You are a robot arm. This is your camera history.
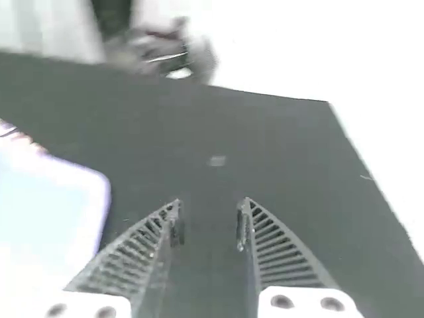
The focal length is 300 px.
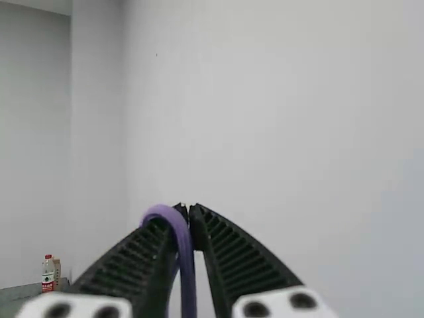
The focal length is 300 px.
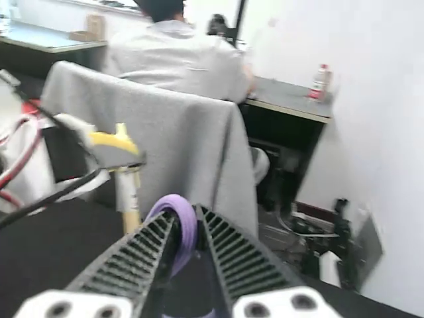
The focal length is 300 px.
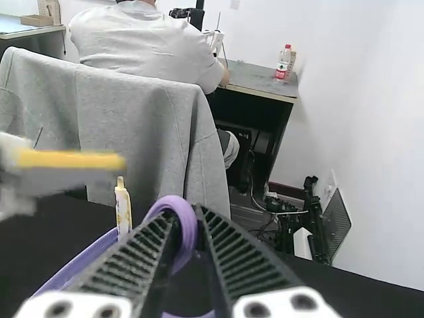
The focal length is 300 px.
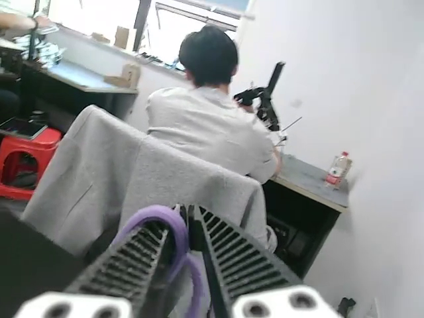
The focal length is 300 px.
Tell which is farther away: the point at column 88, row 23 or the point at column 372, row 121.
The point at column 88, row 23.
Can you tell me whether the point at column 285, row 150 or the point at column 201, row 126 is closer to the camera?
The point at column 201, row 126.
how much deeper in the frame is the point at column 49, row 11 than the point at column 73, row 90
Approx. 0.365 m.
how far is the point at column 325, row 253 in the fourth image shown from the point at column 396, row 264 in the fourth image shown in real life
Approx. 0.449 m.
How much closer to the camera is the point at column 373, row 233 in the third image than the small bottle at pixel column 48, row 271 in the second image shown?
0.211 m.
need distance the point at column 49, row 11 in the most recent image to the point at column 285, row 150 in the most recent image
Approx. 1.914 m.
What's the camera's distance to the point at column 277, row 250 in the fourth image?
Approx. 1.495 m.
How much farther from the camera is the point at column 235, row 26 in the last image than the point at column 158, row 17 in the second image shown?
0.544 m.
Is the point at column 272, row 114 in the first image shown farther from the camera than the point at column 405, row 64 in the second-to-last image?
No.
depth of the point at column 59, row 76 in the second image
Approx. 1.813 m.
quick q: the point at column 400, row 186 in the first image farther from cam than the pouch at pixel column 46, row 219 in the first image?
Yes.
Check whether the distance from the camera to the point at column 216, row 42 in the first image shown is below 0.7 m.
No.
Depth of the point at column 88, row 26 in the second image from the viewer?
Approx. 1.689 m.
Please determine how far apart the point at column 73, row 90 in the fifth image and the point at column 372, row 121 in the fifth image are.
Approx. 1.679 m.
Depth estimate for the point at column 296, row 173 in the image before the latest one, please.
Approx. 1.860 m.
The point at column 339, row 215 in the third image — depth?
Approx. 1.734 m.
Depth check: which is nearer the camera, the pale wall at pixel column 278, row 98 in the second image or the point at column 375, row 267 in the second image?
The point at column 375, row 267 in the second image.
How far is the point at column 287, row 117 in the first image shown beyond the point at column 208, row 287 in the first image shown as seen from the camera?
Approx. 0.218 m.
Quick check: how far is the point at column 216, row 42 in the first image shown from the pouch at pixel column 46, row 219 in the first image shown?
Approx. 1.170 m.
